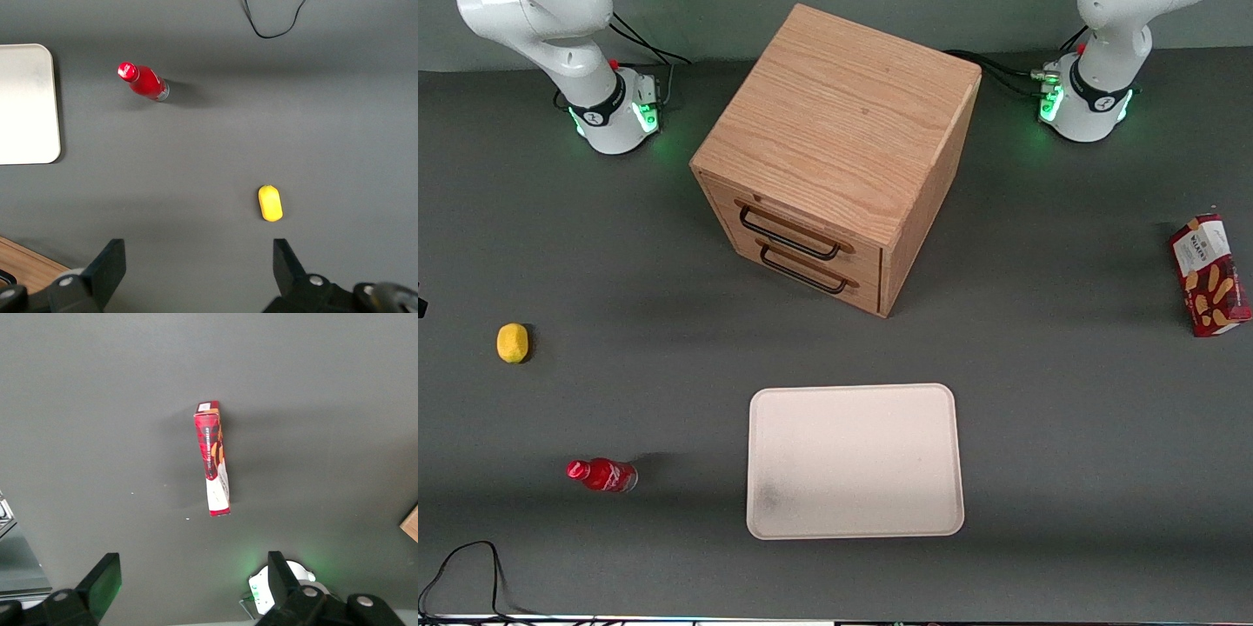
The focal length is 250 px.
foreground pick, the red cookie box located at (214,457) vs the spot at (330,590) = the red cookie box located at (214,457)
farther target (the spot at (166,400), the spot at (350,607)) = the spot at (166,400)
nearest to cam (the spot at (182,530)|the spot at (235,404)) = the spot at (235,404)
distance camera to the spot at (272,381) = 502 mm
lens-to-spot at (180,457) distance = 574 mm
est. distance the red cookie box located at (214,457) to the spot at (180,457) = 137 mm
